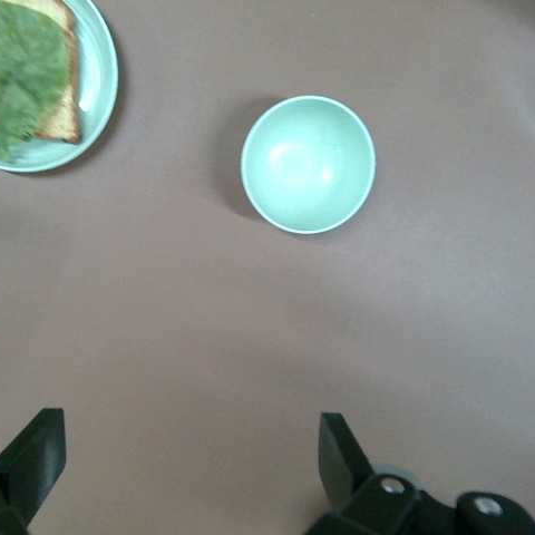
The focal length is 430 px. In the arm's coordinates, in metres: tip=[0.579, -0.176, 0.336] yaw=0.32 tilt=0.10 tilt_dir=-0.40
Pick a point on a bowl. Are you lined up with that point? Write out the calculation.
Bowl: at (309, 149)
Where the gripper would land: (189, 282)
Error right in the picture ≈ 0.136 m
Error up in the picture ≈ 0.147 m
Picture right, in the arm's axes = (cos(yaw), sin(yaw)) = (cos(0.32), sin(0.32)) = (0.949, 0.315)
Picture up, in the arm's axes = (-sin(yaw), cos(yaw)) = (-0.315, 0.949)
Move = error right × picture right + error up × picture up = 0.136 × (0.949, 0.315) + 0.147 × (-0.315, 0.949) = (0.083, 0.182) m
Goal = tip + move = (0.579, -0.176) + (0.083, 0.182) = (0.662, 0.006) m
Distance to move = √(0.083² + 0.182²) = 0.200 m
Lined up (within 0.02 m)? 0.200 ≥ 0.02, so no
